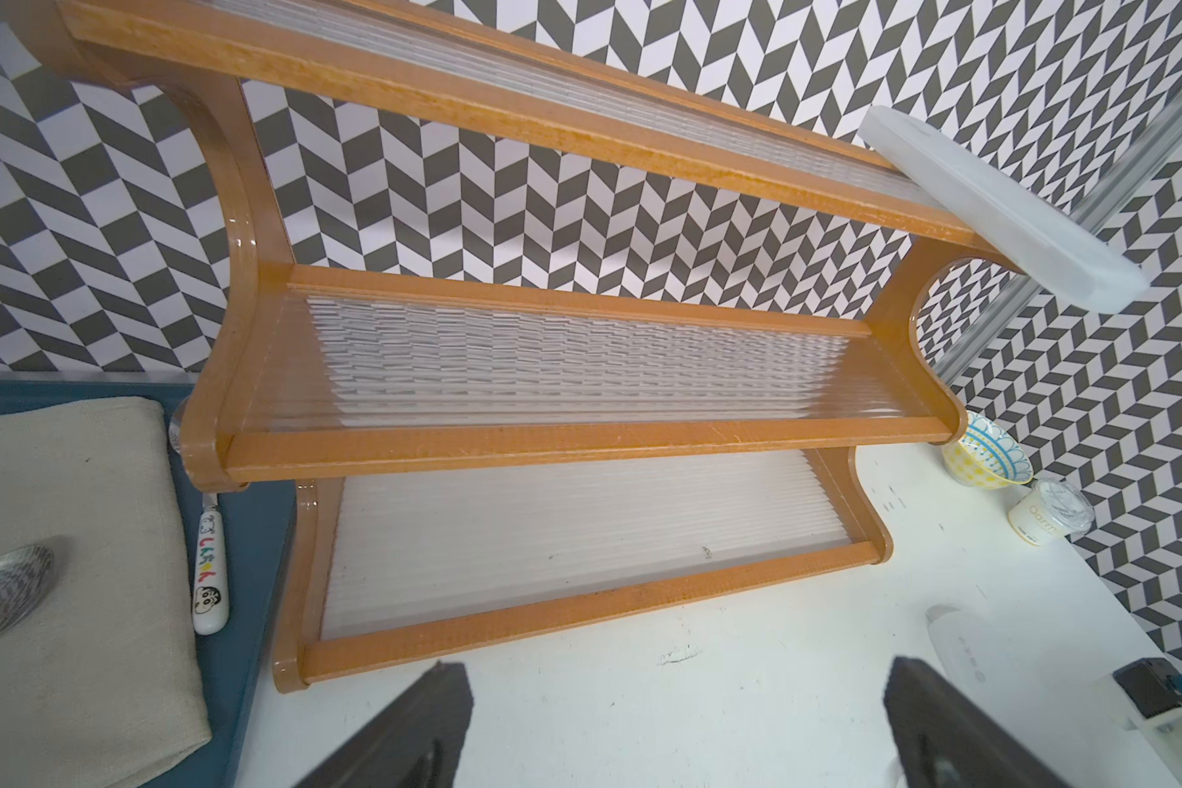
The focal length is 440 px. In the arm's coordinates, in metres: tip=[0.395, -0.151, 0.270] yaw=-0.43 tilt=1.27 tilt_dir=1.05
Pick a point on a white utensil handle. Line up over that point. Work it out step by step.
White utensil handle: at (210, 580)
Going straight down, the gripper lands: below the picture
Offset right in the picture ≈ -0.223 m
Offset up in the picture ≈ 0.100 m
Picture right, in the arm's axes = (cos(yaw), sin(yaw)) = (cos(-0.43), sin(-0.43)) = (0.909, -0.417)
Picture up, in the arm's axes = (-sin(yaw), cos(yaw)) = (0.417, 0.909)
Move = offset right × picture right + offset up × picture up = -0.223 × (0.909, -0.417) + 0.100 × (0.417, 0.909) = (-0.161, 0.184) m
Target = tip + move = (0.395, -0.151) + (-0.161, 0.184) = (0.234, 0.033) m
Length of the move = √((-0.161)² + 0.184²) = 0.244 m
Lined up before the move (within 0.02 m)? 0.244 ≥ 0.02, so no
